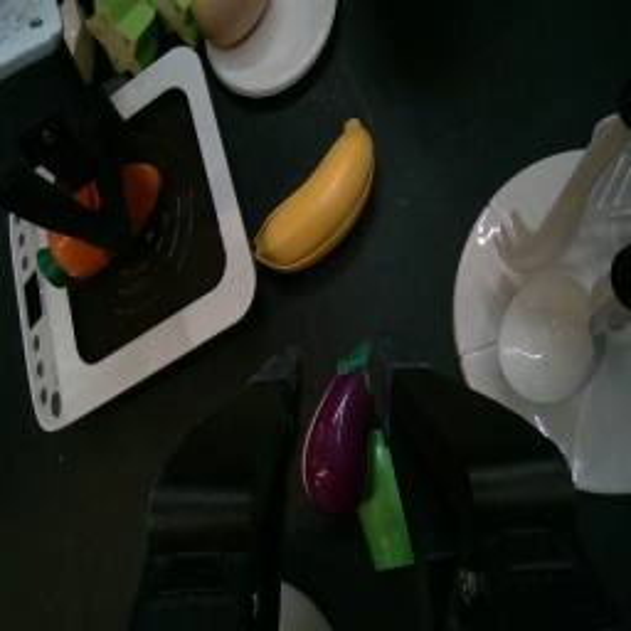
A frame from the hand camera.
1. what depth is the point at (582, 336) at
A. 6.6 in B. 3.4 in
A.
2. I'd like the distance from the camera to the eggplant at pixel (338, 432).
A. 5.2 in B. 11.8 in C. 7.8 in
C.
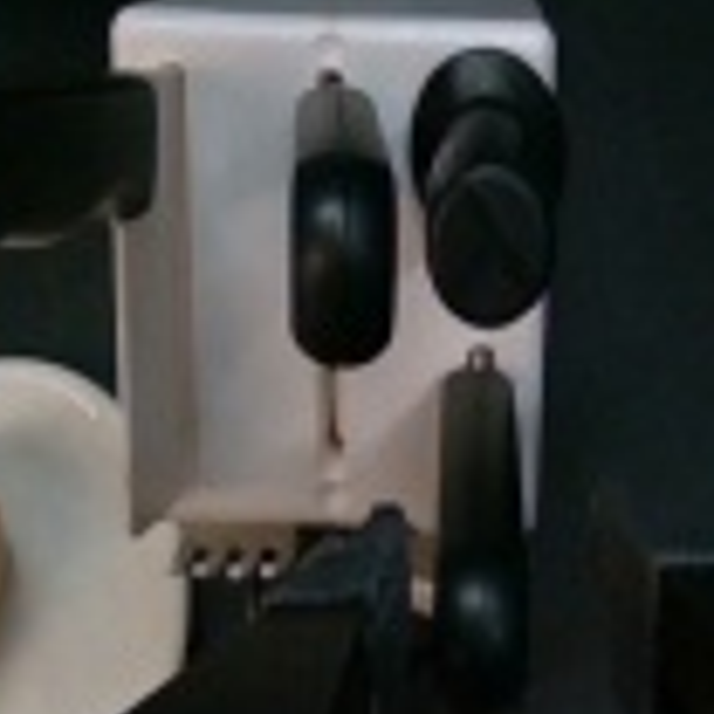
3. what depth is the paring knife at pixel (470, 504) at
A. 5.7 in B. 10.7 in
A.
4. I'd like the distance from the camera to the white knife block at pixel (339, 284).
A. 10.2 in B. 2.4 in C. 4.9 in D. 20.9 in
C.
